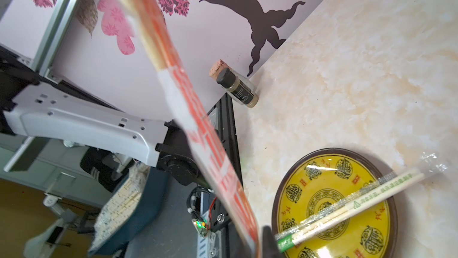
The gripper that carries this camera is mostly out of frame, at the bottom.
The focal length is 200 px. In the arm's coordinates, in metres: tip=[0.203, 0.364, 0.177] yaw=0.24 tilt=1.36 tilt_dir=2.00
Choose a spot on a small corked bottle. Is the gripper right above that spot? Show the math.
Small corked bottle: pixel (236, 85)
Going straight down, the gripper lands at: (257, 239)
Gap right in the image: about -0.137 m
Gap up in the image: about 0.364 m
Image right, in the arm's axes = (cos(yaw), sin(yaw)) = (cos(0.24), sin(0.24)) = (0.971, 0.238)
Image up, in the arm's axes = (-sin(yaw), cos(yaw)) = (-0.238, 0.971)
Move = gap right * image right + gap up * image up = -0.137 * (0.971, 0.238) + 0.364 * (-0.238, 0.971) = (-0.220, 0.321) m
Target = tip + move = (0.203, 0.364) + (-0.220, 0.321) = (-0.017, 0.685) m
Length of the move = sqrt((-0.220)^2 + 0.321^2) = 0.389 m
Lined up (within 0.02 m)? 0.389 >= 0.02, so no
